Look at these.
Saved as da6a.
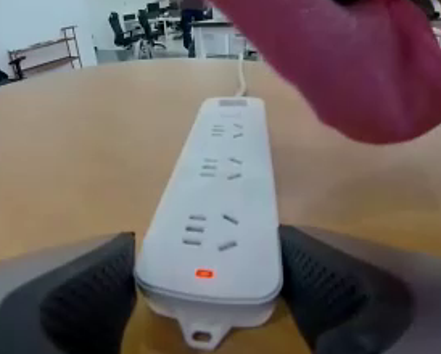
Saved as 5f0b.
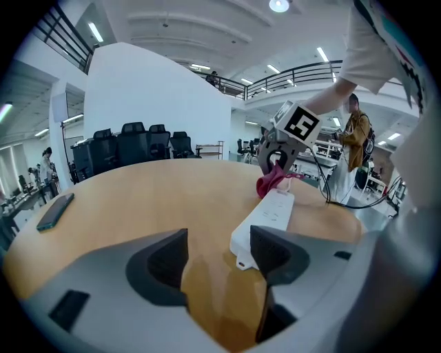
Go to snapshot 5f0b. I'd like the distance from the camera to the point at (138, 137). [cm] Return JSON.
{"value_cm": 129.5}
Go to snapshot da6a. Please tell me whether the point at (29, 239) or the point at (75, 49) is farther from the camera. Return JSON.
{"value": "point at (75, 49)"}
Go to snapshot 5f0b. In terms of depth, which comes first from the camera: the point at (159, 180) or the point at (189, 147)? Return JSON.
{"value": "point at (159, 180)"}
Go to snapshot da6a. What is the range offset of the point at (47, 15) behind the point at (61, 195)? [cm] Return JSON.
{"value_cm": 176.5}
